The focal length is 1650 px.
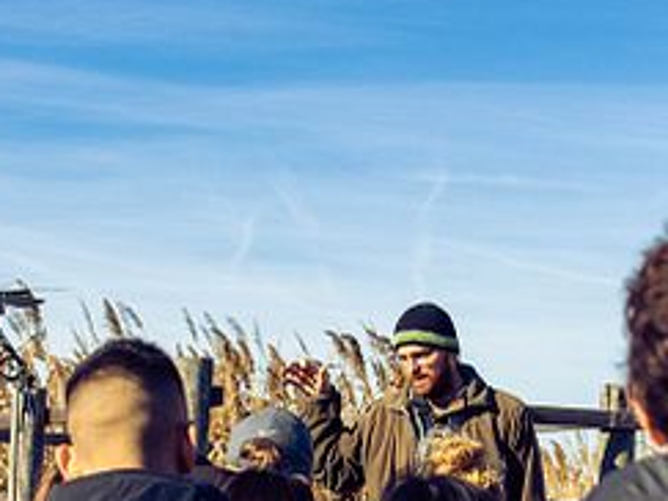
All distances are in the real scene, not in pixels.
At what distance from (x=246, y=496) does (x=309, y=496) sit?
0.18 metres

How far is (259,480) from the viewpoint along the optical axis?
4.00 meters

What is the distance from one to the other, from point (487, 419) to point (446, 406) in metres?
0.18

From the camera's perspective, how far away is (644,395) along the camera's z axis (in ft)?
7.26

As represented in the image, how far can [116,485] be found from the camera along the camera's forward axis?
3.10 meters

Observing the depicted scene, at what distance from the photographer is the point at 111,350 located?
3529mm

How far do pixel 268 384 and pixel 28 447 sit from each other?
193 cm

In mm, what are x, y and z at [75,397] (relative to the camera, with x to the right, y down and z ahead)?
(-541, 310, 3477)

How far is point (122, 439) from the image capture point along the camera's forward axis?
3363 mm

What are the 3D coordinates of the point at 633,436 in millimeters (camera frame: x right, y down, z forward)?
(1622, 1004, 8810)

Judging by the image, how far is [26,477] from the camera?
775 cm

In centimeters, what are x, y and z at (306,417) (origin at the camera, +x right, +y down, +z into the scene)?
(-12, 73, 717)

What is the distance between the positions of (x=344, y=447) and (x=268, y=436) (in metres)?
2.10

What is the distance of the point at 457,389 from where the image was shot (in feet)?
22.2

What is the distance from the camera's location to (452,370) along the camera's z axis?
6.70 meters

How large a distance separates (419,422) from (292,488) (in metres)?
2.92

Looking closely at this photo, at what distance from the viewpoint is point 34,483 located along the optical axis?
308 inches
